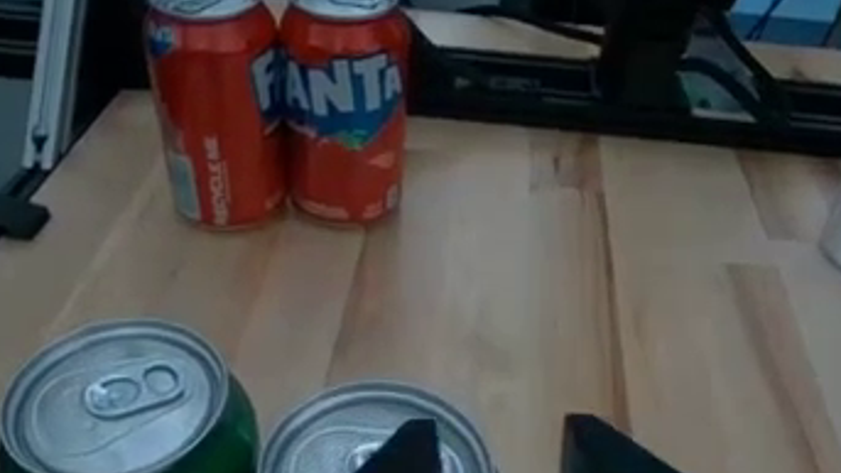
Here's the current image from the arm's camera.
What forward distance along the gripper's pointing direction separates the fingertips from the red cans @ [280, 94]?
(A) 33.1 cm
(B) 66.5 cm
A
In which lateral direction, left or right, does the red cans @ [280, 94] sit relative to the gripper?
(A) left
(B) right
A
